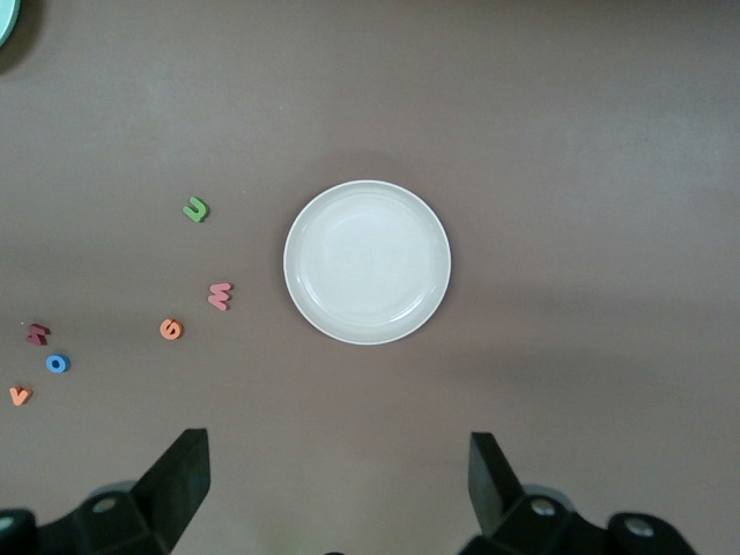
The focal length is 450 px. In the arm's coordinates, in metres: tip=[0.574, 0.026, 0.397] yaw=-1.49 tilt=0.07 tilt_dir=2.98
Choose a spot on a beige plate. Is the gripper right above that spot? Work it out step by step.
Beige plate: at (367, 263)
Where the gripper would land: (366, 269)
Error right in the image ≈ 0.002 m
Error up in the image ≈ 0.008 m
Image right, in the arm's axes = (cos(yaw), sin(yaw)) = (cos(-1.49), sin(-1.49)) = (0.081, -0.997)
Image up, in the arm's axes = (-sin(yaw), cos(yaw)) = (0.997, 0.081)
Move = error right · image right + error up · image up = 0.002 · (0.081, -0.997) + 0.008 · (0.997, 0.081) = (0.008, -0.001) m
New position = tip + move = (0.574, 0.026) + (0.008, -0.001) = (0.582, 0.025) m
Distance to move = √(0.008² + (-0.001)²) = 0.008 m
Lined up (within 0.02 m)? 0.008 < 0.02, so yes
